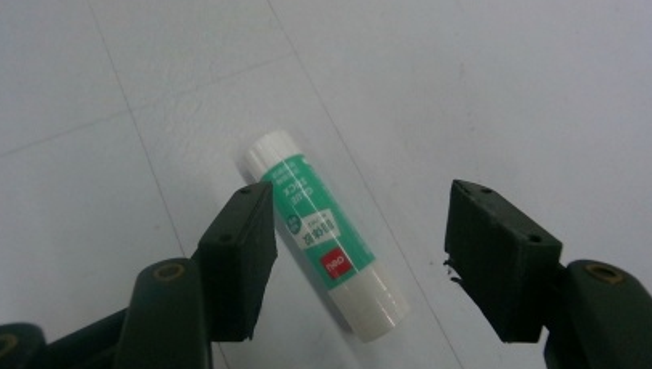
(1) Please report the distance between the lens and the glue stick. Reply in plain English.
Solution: The estimated depth of the glue stick from the camera is 147 mm.
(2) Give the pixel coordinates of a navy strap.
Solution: I don't see any navy strap in this image.
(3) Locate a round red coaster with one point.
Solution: I don't see the round red coaster anywhere in the frame.
